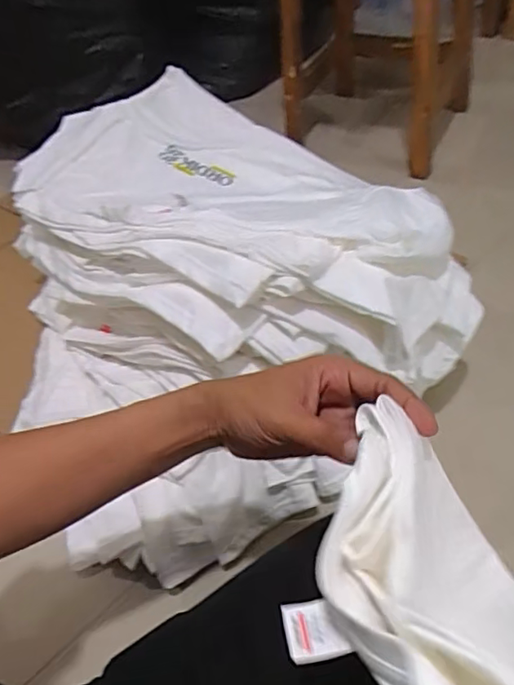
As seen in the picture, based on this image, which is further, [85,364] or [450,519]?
[85,364]

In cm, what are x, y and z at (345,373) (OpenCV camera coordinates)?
(6.2, 2.3, 37.7)

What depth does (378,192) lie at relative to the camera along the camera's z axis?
662 mm

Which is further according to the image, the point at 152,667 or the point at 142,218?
the point at 142,218

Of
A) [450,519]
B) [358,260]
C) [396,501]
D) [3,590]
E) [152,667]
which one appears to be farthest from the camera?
[3,590]

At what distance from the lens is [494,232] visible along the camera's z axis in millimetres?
959

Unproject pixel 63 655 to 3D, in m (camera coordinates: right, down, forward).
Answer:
(-0.207, 0.340, 0.601)

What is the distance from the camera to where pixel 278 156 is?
0.854m

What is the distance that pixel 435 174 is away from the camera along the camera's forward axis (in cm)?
107.7

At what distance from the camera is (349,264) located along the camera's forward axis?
1.919 ft

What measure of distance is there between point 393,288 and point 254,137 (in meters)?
0.416

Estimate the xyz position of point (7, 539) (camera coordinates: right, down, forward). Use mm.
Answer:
(-182, 148, 423)

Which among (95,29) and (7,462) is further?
(95,29)

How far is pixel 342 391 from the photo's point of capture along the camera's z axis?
38.2 centimetres

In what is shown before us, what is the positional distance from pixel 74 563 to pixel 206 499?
0.587ft

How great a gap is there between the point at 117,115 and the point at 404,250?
1.679 ft

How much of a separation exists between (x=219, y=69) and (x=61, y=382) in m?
0.963

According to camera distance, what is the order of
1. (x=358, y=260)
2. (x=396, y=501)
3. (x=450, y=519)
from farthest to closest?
(x=358, y=260)
(x=450, y=519)
(x=396, y=501)

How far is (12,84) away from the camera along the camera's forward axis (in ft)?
3.915

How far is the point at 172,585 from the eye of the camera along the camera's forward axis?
61.0cm

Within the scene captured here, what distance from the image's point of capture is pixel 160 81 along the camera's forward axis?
89.1 cm

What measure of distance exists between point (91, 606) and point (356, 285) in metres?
0.468

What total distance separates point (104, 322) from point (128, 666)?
1.491 ft
